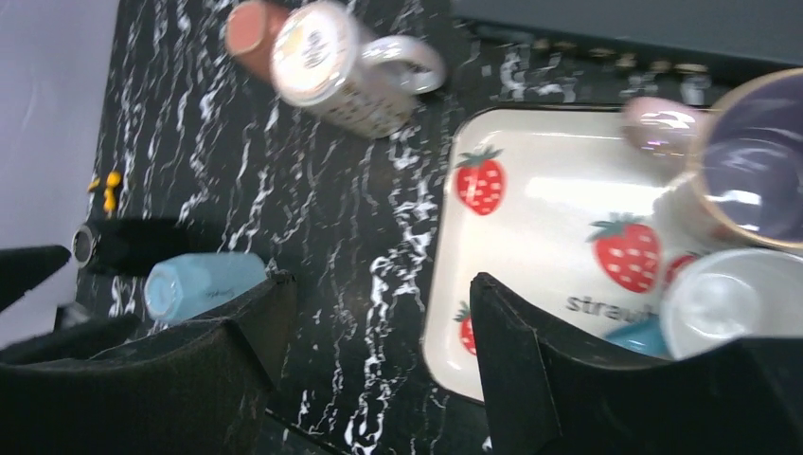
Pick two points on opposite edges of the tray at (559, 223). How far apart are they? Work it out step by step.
Actual size ≈ 20.7 cm
Opposite edges: (433, 281), (658, 168)
Apparent size = √((658 − 433)² + (281 − 168)²) = 252 px
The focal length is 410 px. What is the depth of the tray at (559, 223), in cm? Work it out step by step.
Distance from the camera = focal length × actual size / apparent size = 410 × 20.7 / 252 = 33.7 cm
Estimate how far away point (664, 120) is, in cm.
23.2
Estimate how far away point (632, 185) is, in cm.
32.4
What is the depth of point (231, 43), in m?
0.390
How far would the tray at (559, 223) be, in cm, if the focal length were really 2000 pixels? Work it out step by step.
Distance from the camera = focal length × actual size / apparent size = 2000 × 20.7 / 252 = 164.3 cm
